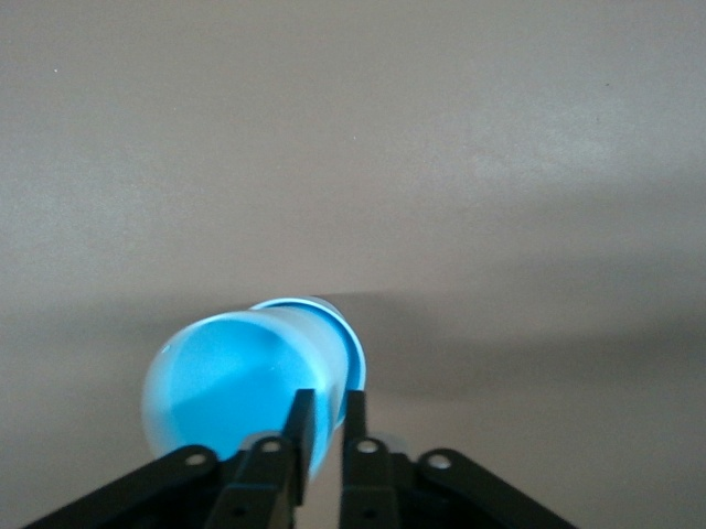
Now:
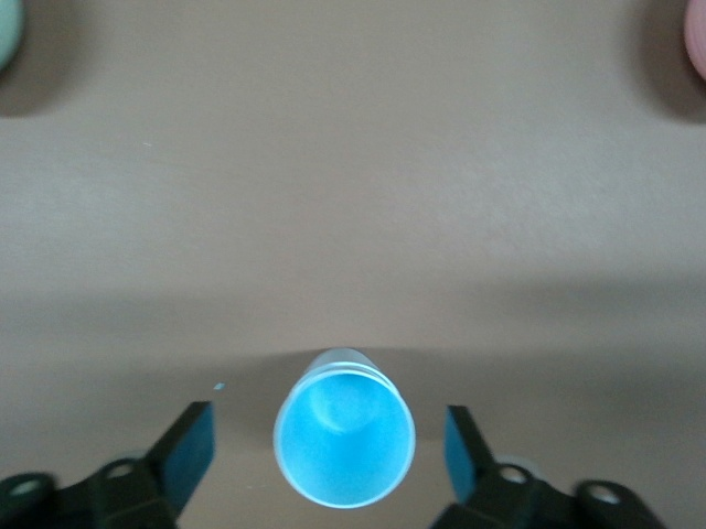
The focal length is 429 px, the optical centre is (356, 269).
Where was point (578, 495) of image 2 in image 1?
on the gripper
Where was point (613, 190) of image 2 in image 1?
[621, 84]
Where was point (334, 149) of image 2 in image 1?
[278, 59]
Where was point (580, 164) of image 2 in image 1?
[578, 55]
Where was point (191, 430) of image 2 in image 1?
on the gripper
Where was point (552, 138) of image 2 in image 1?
[541, 25]
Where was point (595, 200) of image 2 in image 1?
[598, 98]
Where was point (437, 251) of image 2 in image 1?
[409, 174]
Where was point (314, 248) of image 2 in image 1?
[263, 180]
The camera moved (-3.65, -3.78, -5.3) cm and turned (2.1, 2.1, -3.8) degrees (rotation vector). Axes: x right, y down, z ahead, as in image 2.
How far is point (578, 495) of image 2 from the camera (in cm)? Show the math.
Same point in image 1: it moves with the camera, so can't triangulate
Estimated depth ≈ 10.0 cm
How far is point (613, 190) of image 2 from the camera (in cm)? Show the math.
Same point in image 1: (621, 84)
Lens distortion: small
Without the rotation = (621, 84) rotated by (-2.1, -2.1, 3.8) degrees = (607, 123)
Disparity in y = 123 - 190 = -67 px
Pixels from centre = 123 - 269 = -146 px
Depth = (focal length * move down - pixels from centre * move ahead) / disparity = (429 * (-3.78) - (-146) * (-5.3)) / (-67) = (-1621.62 - 773.8) / (-67) = -2395.42 / (-67) = 35.8 cm
